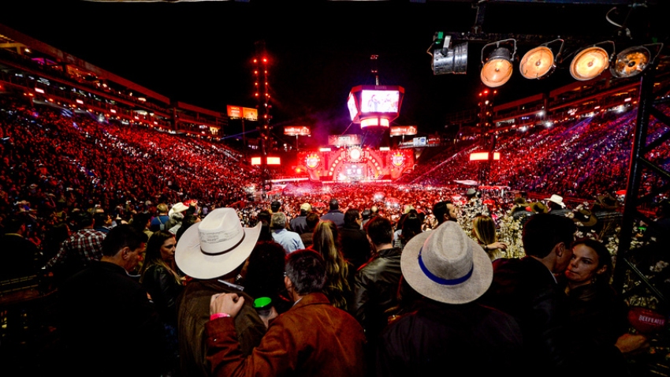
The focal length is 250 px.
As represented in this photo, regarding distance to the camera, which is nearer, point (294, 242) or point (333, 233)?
point (333, 233)

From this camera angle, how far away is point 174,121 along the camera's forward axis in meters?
40.7

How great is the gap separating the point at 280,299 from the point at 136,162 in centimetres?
2329

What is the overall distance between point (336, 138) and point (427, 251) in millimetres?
37109

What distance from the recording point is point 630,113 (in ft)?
83.6

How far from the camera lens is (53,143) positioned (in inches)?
625

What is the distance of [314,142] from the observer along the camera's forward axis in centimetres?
4819

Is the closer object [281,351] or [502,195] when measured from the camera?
[281,351]

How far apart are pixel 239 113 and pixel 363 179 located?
28750 mm

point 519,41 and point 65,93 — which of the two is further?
point 65,93

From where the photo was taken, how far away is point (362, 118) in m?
23.0

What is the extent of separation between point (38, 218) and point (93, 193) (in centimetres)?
468

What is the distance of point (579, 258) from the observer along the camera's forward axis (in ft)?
7.88

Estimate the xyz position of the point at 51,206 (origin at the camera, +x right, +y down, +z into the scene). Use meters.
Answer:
(-9.73, 0.61, 8.70)

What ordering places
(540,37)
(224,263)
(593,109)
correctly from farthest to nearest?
1. (593,109)
2. (540,37)
3. (224,263)

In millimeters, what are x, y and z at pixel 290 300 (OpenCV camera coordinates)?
(-409, 1024, 2324)

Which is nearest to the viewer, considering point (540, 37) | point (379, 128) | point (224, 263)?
point (224, 263)

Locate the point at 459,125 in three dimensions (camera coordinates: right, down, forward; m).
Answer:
(23.11, -11.74, 46.84)

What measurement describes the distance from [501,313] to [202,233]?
208 cm

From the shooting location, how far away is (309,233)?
4934 mm

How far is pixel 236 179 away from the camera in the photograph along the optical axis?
1115 inches

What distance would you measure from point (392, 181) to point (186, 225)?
116 feet

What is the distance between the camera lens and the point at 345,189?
23719 millimetres
